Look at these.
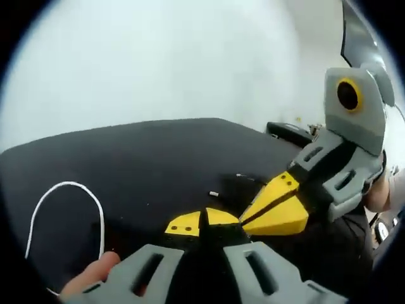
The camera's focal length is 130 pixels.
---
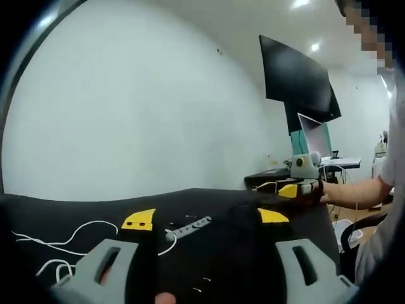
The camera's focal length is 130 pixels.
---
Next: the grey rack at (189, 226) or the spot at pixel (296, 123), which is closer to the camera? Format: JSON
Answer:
{"result": "grey rack at (189, 226)"}
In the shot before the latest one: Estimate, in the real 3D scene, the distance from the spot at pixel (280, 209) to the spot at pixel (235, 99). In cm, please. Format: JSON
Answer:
{"result_cm": 70.6}
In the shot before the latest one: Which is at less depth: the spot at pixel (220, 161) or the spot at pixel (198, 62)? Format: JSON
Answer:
{"result": "spot at pixel (220, 161)"}
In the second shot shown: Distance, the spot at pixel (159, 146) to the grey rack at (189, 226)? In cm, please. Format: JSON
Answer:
{"result_cm": 51.5}
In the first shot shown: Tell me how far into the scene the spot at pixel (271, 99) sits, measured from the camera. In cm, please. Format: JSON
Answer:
{"result_cm": 99.7}
